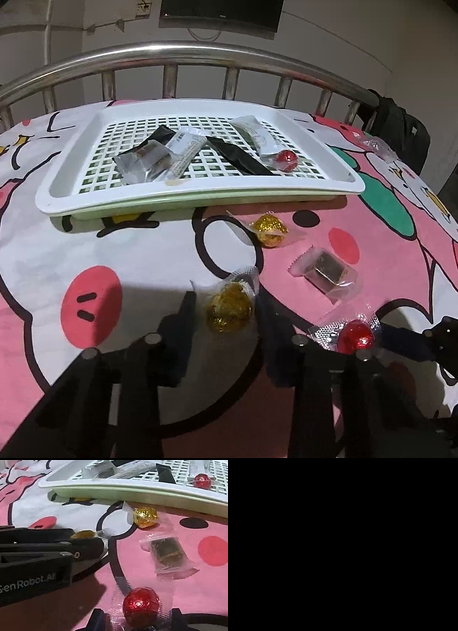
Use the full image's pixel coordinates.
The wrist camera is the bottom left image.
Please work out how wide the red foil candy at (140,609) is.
2.6 cm.

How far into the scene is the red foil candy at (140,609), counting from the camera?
11.4 cm.

